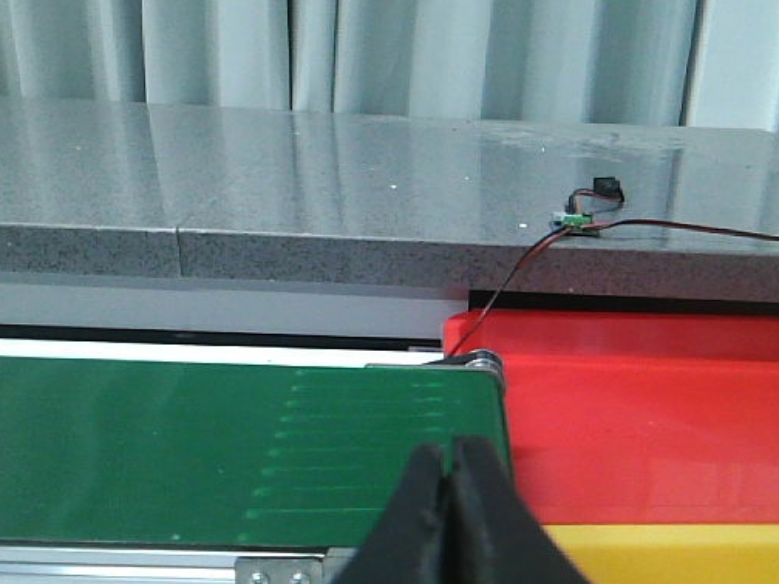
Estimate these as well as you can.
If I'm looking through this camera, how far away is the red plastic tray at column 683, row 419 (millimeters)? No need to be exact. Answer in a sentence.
Seen from the camera, the red plastic tray lies at a depth of 521mm.

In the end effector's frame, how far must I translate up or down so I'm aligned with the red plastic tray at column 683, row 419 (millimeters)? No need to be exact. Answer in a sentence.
The gripper's vertical error to the red plastic tray at column 683, row 419, expressed in its own frame, is 193mm down.

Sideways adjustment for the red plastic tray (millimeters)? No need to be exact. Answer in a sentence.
The off-center distance of the red plastic tray from the gripper centerline is 158mm right.

